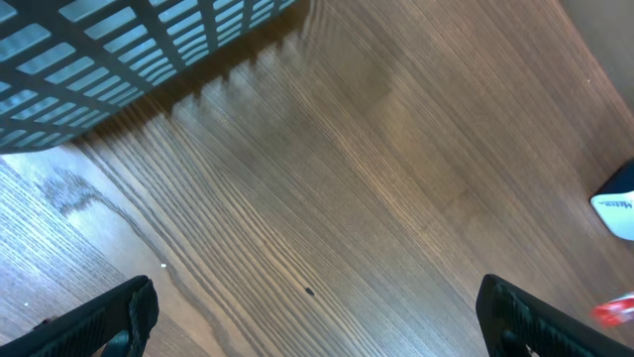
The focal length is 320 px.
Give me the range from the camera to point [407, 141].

Somewhere near 0.409 m.

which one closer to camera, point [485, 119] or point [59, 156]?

Point [59, 156] is nearer.

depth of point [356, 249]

0.397 m, roughly.

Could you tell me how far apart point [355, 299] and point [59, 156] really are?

Straight line: 0.366 m.

